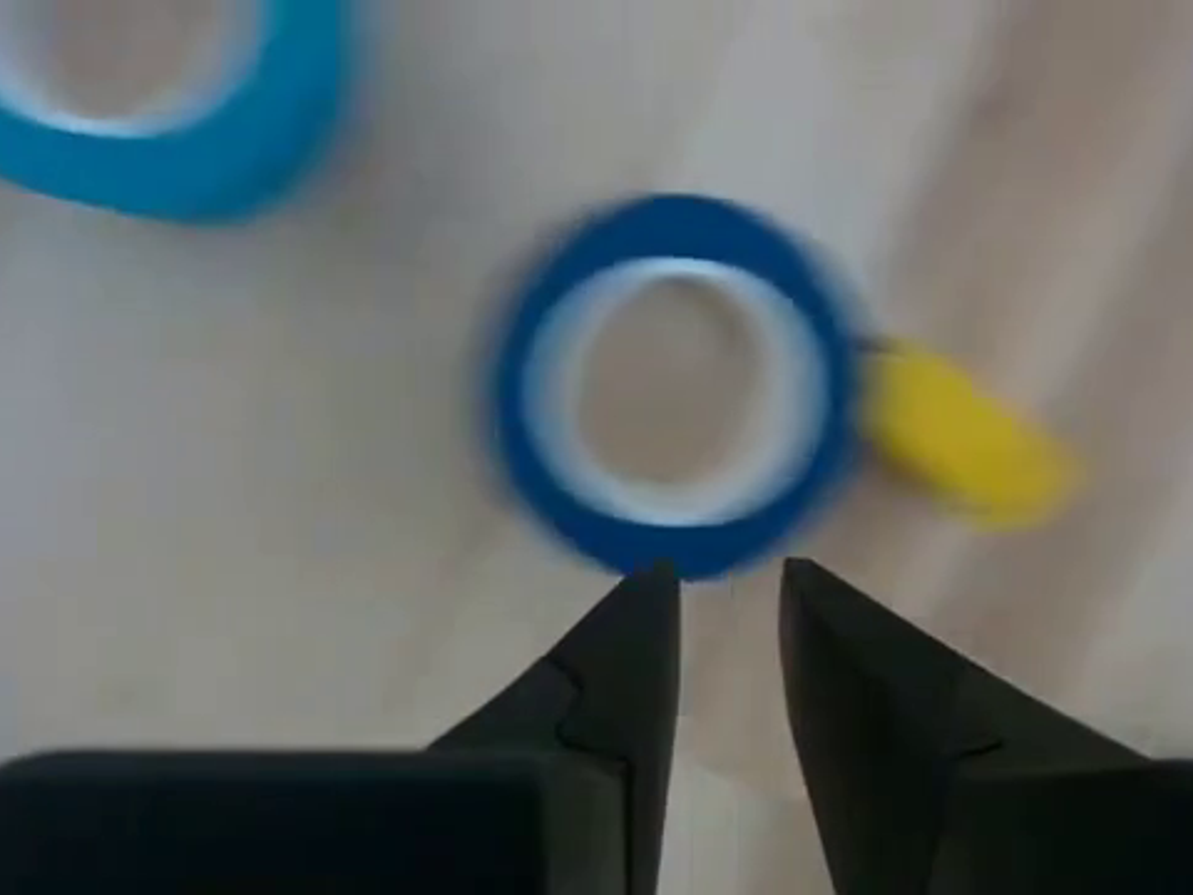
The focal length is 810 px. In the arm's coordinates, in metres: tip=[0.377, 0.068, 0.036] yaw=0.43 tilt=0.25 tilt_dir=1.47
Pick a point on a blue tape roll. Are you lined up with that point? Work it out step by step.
Blue tape roll: at (672, 389)
Spot straight below the gripper: (697, 542)
Offset right in the picture ≈ -0.001 m
Offset up in the picture ≈ 0.024 m
Picture right, in the arm's axes = (cos(yaw), sin(yaw)) = (cos(0.43), sin(0.43)) = (0.909, 0.417)
Picture up, in the arm's axes = (-sin(yaw), cos(yaw)) = (-0.417, 0.909)
Move = offset right × picture right + offset up × picture up = -0.001 × (0.909, 0.417) + 0.024 × (-0.417, 0.909) = (-0.011, 0.021) m
Goal = tip + move = (0.377, 0.068) + (-0.011, 0.021) = (0.366, 0.089) m
Length of the move = √((-0.011)² + 0.021²) = 0.024 m
Lined up (within 0.02 m)? 0.024 ≥ 0.02, so no
